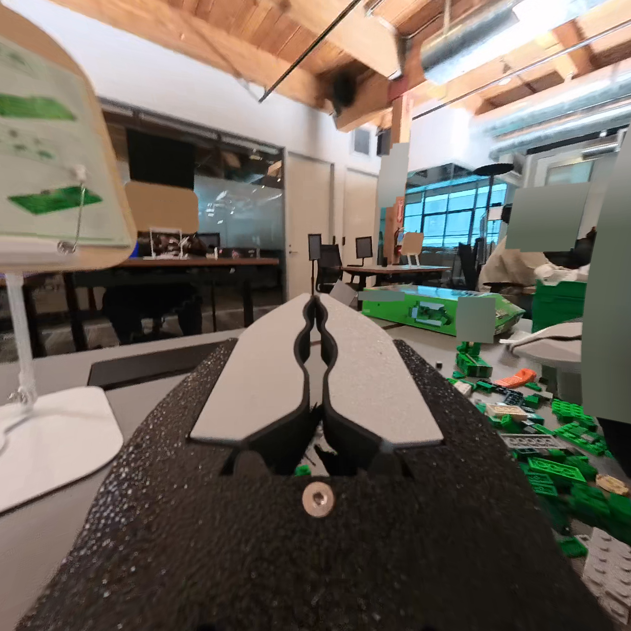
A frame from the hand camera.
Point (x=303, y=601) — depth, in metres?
0.039 metres
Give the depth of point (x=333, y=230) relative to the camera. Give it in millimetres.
4742 millimetres
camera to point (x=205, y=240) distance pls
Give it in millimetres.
2535 millimetres
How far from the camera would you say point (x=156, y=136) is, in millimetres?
1204 millimetres
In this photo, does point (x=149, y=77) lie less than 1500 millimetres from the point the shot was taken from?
no
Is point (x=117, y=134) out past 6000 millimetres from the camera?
no
